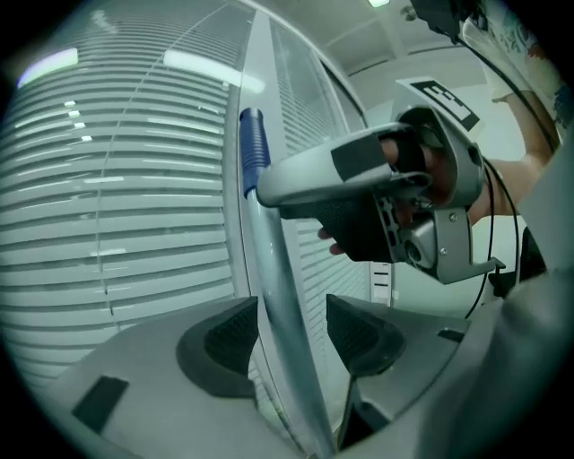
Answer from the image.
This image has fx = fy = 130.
Tell which is farther away: the spot at (293, 121) or the spot at (335, 123).
Answer:
The spot at (335, 123)
Tell which is farther away: the spot at (226, 160) or the spot at (209, 296).
Answer:
The spot at (226, 160)
The spot at (263, 324) — depth?
Answer:
0.170 m
How far off is the spot at (236, 264) from whoever took this picture?
Answer:
0.160 m
